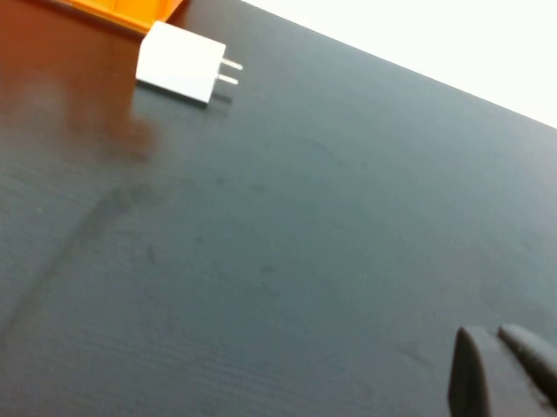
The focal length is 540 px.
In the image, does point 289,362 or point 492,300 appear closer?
point 289,362

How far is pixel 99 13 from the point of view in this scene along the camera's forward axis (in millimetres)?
435

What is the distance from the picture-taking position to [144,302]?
25.3 cm

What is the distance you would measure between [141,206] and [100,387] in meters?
0.111

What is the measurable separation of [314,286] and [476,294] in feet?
0.371

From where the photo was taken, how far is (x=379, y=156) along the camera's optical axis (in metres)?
0.429

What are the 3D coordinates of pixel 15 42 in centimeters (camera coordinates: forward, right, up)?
(37.5, -18.0, 11.4)

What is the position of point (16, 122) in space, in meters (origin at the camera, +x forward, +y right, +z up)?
(0.315, -0.151, 0.049)

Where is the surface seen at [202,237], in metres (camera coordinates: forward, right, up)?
(0.297, -0.042, -0.016)

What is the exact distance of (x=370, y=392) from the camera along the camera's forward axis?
0.258 metres

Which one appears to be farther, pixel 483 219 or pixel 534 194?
pixel 534 194

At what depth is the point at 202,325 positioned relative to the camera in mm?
254

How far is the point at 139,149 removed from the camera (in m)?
0.335

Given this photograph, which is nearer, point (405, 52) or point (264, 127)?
point (264, 127)

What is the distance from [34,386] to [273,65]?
35.3 centimetres

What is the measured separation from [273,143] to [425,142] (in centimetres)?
15.7

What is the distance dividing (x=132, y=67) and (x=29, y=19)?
83mm

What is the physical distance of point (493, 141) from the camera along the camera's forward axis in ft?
1.723

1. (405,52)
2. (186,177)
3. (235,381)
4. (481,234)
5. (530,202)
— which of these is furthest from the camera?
(405,52)

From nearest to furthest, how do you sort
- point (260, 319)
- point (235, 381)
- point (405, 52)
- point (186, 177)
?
point (235, 381) → point (260, 319) → point (186, 177) → point (405, 52)

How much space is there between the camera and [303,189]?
0.362m

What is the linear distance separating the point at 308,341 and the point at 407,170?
0.205m

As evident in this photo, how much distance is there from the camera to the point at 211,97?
1.344ft
